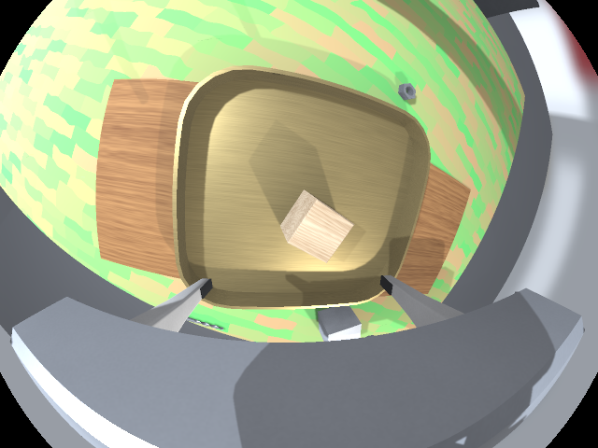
Measured from the camera, the cube at column 315, row 227 is 6.7in away.
The distance from the camera to the tray at column 265, row 169 is 7.3in.
Between pixel column 193, row 272 and pixel column 498, row 168, the one lying at greater depth is pixel column 498, row 168.
Ranking pixel column 377, row 312 and pixel column 351, row 100 by depth, the farther comes out as pixel column 377, row 312.
The distance from the camera to the nut at column 409, row 91 is 7.4in.
The camera depth at pixel column 477, row 198 is 11.2in.
